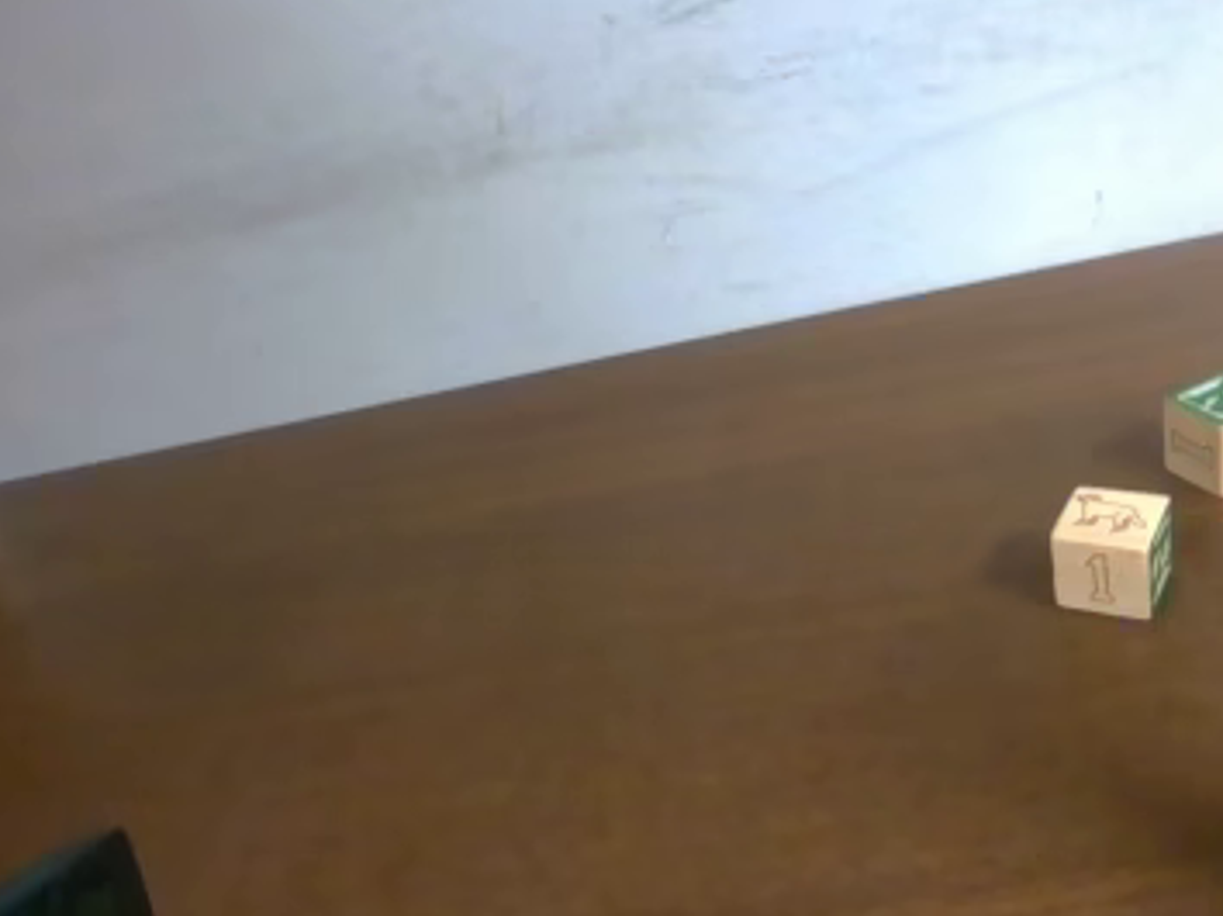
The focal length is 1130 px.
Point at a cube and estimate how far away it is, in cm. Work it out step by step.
Pixel: (1114, 527)
Edge pixels: (1110, 492), (1110, 613)
Size in the image = 613 - 492 = 121 px
Physical size ~ 3.9 cm
Distance from the camera = focal length * physical size / size in the image = 1130 * 3.9 / 121 = 36.4 cm
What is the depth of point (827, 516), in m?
0.449
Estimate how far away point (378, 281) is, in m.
0.624
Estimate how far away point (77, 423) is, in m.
0.680
